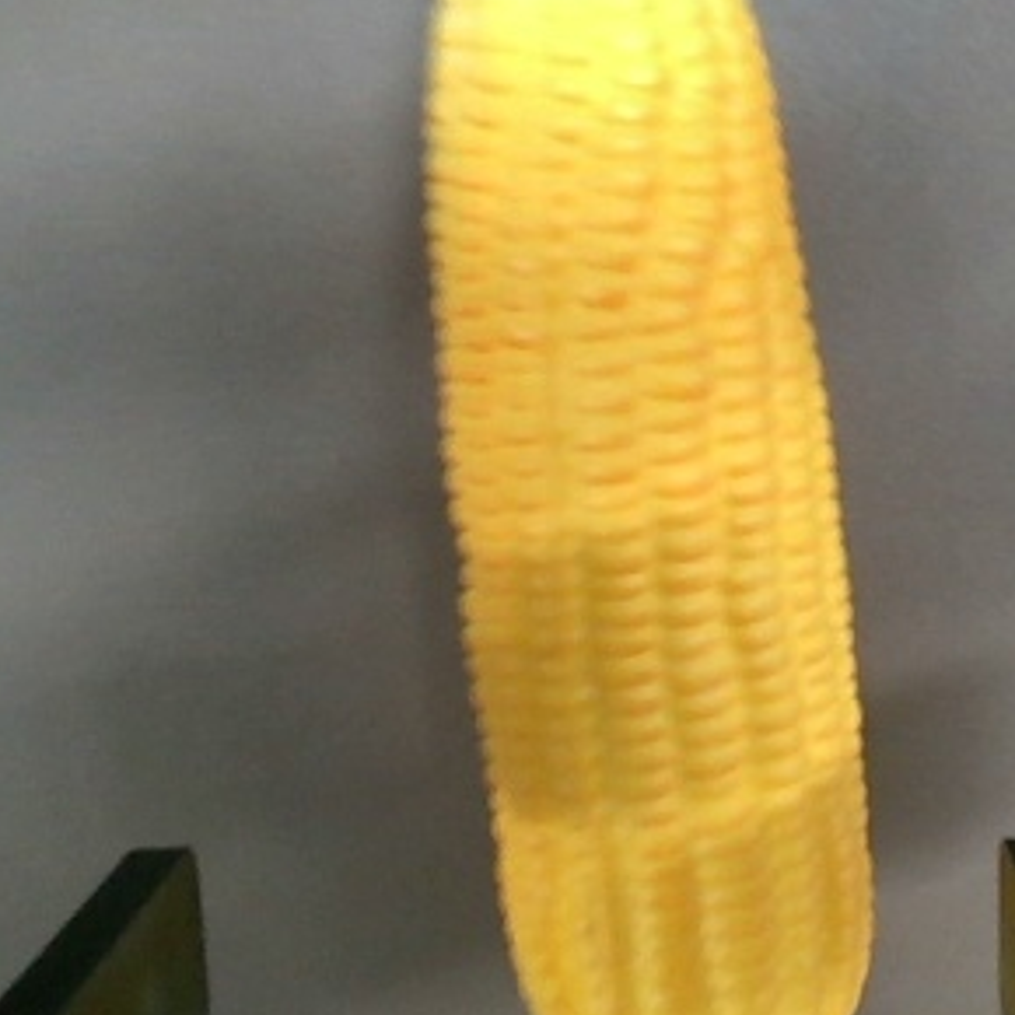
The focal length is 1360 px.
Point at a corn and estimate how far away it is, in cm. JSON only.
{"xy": [635, 537], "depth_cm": 15.9}
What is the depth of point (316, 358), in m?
0.19
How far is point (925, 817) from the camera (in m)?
0.21
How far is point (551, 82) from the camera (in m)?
0.15
